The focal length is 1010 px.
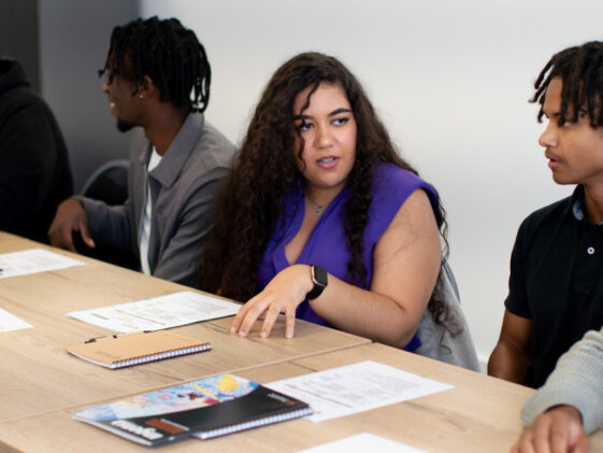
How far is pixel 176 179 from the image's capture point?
2.84 meters

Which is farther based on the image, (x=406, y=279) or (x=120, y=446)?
(x=406, y=279)

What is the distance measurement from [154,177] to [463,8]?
1485 millimetres

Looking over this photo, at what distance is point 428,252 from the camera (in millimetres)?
2173

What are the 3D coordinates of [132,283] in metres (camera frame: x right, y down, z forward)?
(-0.40, 0.14, 2.44)

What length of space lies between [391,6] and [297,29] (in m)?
0.52

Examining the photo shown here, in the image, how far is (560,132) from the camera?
77.0 inches

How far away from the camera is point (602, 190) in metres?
1.94

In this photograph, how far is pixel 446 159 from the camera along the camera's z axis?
3.85 meters

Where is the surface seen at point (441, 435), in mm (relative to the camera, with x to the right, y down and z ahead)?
(198, 295, 1426)

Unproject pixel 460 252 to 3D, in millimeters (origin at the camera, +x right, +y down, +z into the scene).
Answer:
(613, 99, 3874)

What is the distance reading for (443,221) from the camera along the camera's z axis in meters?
2.32

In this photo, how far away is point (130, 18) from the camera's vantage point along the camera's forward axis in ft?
15.8

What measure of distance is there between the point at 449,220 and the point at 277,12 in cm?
125

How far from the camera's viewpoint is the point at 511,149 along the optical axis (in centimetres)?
361

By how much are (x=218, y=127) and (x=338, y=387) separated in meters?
3.26

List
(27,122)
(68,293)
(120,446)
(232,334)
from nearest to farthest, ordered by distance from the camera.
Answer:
1. (120,446)
2. (232,334)
3. (68,293)
4. (27,122)

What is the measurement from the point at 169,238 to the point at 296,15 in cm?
181

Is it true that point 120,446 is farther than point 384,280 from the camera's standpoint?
No

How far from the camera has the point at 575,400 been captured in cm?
140

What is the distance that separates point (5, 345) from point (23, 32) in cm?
318

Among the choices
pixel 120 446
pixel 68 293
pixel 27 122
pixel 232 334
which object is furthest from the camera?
pixel 27 122

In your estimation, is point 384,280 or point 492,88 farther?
point 492,88
